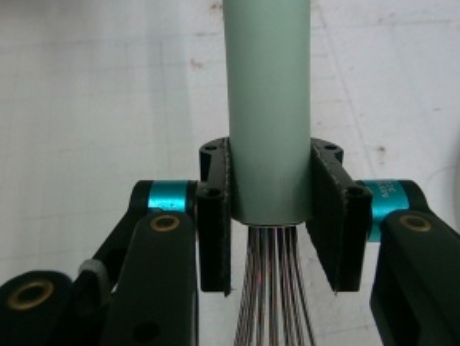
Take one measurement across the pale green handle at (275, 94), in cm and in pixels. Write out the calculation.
Real span ≈ 2.2 cm
Edge pixels: (228, 94), (307, 94)
Span in pixels = 307 - 228 = 79 px
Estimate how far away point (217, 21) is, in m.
0.25
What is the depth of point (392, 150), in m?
0.22
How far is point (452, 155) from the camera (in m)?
0.22
